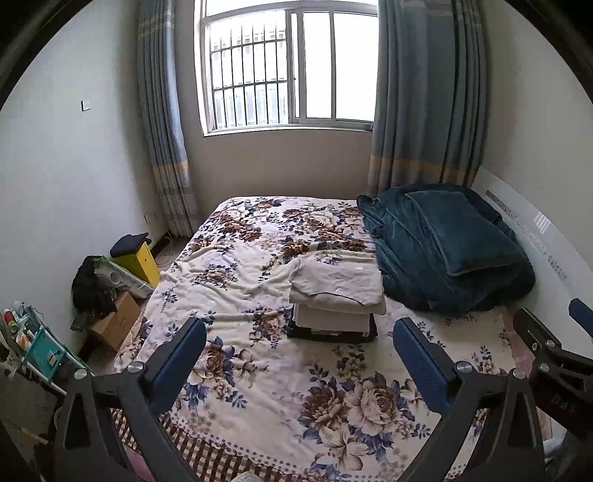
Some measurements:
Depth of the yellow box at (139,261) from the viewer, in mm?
Approximately 1240 millimetres
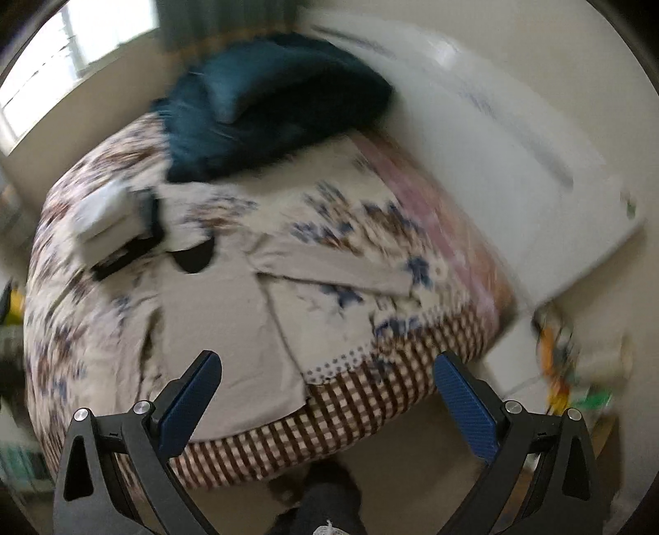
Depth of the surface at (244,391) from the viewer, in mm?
Approximately 417 millimetres
